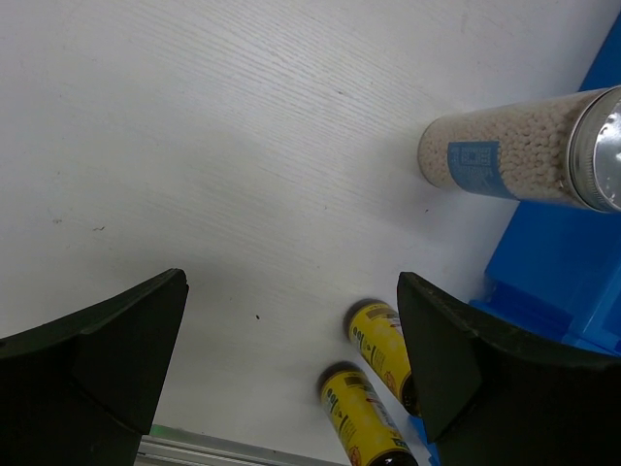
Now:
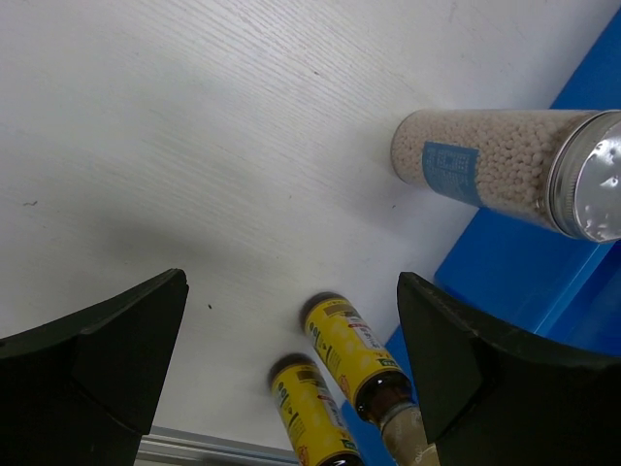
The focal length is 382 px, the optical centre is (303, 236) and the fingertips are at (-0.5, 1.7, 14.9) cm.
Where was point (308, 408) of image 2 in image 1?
[357, 410]
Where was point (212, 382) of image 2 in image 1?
[263, 392]
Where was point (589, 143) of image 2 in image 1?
[600, 116]
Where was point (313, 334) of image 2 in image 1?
[357, 338]
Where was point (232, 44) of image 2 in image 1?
[263, 75]
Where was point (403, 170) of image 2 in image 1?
[431, 174]
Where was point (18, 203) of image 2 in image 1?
[89, 228]
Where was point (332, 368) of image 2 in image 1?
[377, 367]
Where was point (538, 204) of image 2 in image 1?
[561, 183]
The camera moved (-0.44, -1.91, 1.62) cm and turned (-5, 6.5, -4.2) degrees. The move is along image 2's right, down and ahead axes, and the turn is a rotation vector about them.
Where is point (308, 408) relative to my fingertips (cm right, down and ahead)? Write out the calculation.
In image 1: (357, 410)
Lens distortion: small
Corrected for the turn = (357, 410) rotated by (5, -6.5, 4.2) degrees = (301, 372)
Shift in y = 372 - 408 = -36 px
Pixels from centre = 372 - 236 = 136 px
Depth = (focal length * move down - pixels from centre * move ahead) / shift = (382 * (-1.91) - 136 * 1.62) / (-36) = (-729.62 - 220.32) / (-36) = -949.94 / (-36) = 26.4 cm
Right of the camera = (x - centre x) * depth / focal length = (308 - 303) * 26.4 / 382 = 0.3 cm
Down from the camera = (y - centre y) * depth / focal length = (408 - 236) * 26.4 / 382 = 11.9 cm
From the fingertips = (right, down, depth) - fingertips = (0.3, 11.9, 26.4) - (-0.5, 1.7, 14.9) = (0.8, 10.2, 11.5) cm
Would closing now pinch that exact spot? no
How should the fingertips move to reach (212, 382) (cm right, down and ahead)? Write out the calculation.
In image 1: (263, 392)
Lens distortion: small
Corrected for the turn = (263, 392) rotated by (5, -6.5, 4.2) degrees = (210, 352)
Shift in y = 352 - 382 = -30 px
Pixels from centre = 352 - 236 = 116 px
Depth = (focal length * move down - pixels from centre * move ahead) / shift = (382 * (-1.91) - 116 * 1.62) / (-30) = (-729.62 - 187.92) / (-30) = -917.54 / (-30) = 30.6 cm
Right of the camera = (x - centre x) * depth / focal length = (212 - 303) * 30.6 / 382 = -7.3 cm
Down from the camera = (y - centre y) * depth / focal length = (382 - 236) * 30.6 / 382 = 11.7 cm
From the fingertips = (right, down, depth) - fingertips = (-7.3, 11.7, 30.6) - (-0.5, 1.7, 14.9) = (-6.8, 10.0, 15.7) cm
Would closing now pinch that exact spot? no
